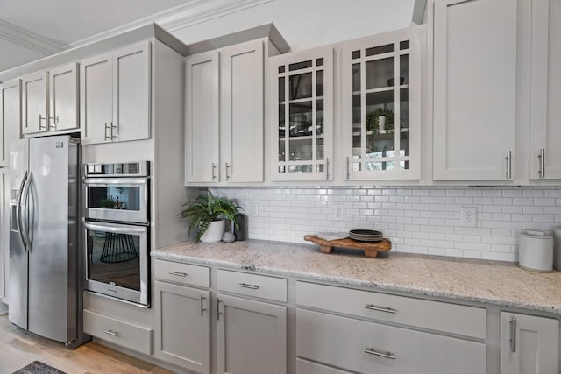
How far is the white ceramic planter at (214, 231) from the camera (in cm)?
218.8
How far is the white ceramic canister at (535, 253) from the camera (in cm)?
148.9
